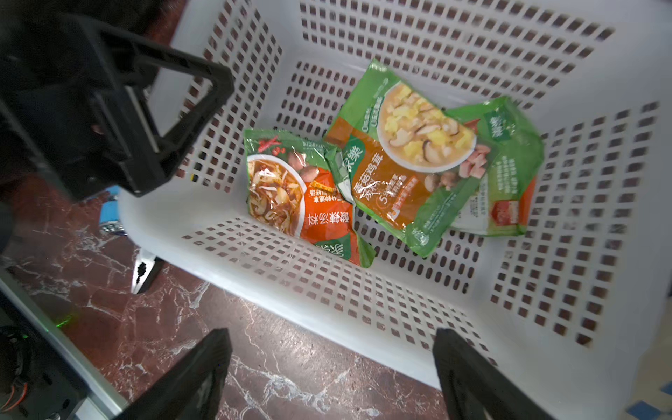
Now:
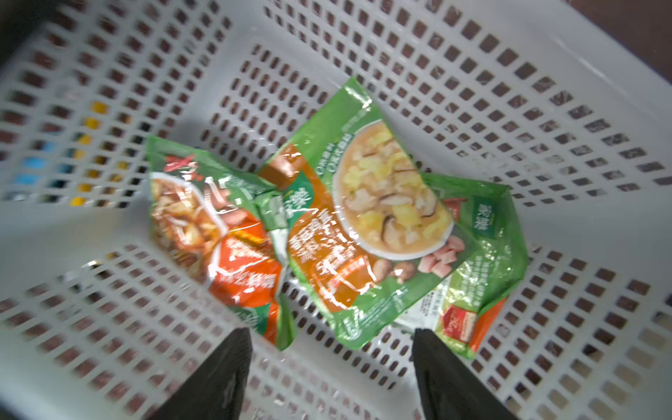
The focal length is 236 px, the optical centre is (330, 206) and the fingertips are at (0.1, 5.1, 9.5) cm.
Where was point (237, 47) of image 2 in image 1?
[287, 65]
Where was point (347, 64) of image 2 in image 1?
[367, 51]
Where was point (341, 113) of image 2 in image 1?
[370, 86]
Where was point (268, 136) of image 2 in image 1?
[319, 118]
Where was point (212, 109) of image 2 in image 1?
[277, 111]
